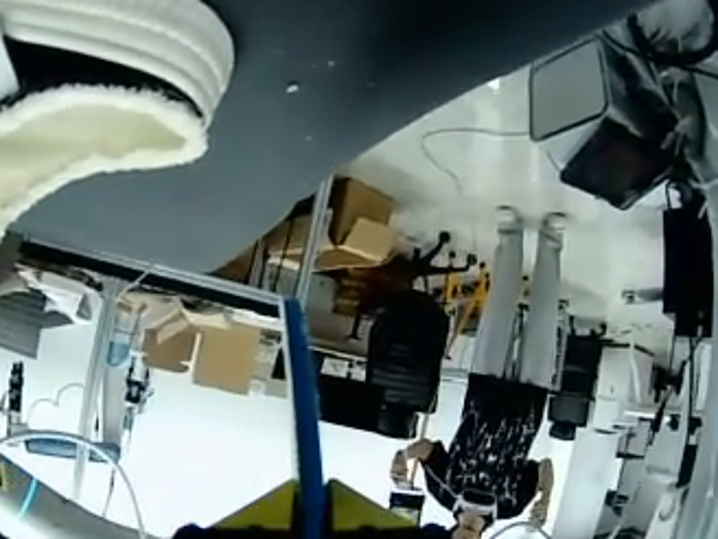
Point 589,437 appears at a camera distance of 154.3 inches.
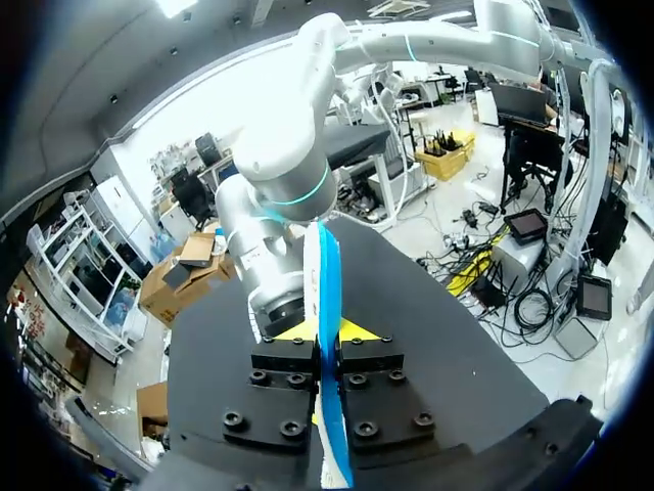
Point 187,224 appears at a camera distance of 124.4 inches.
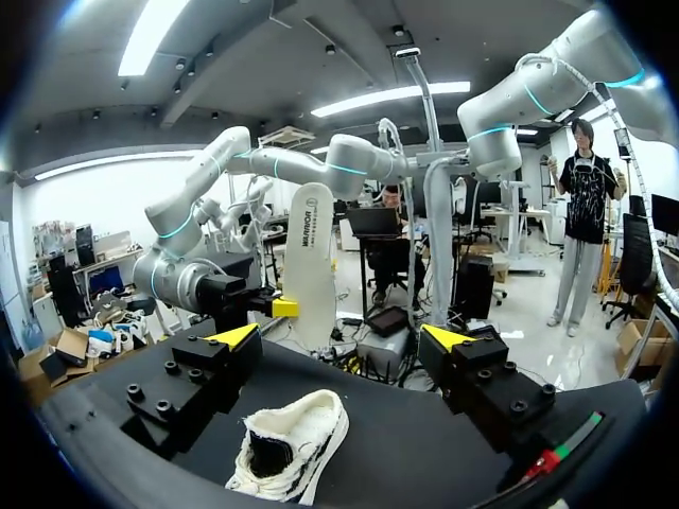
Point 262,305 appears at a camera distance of 12.6 inches.
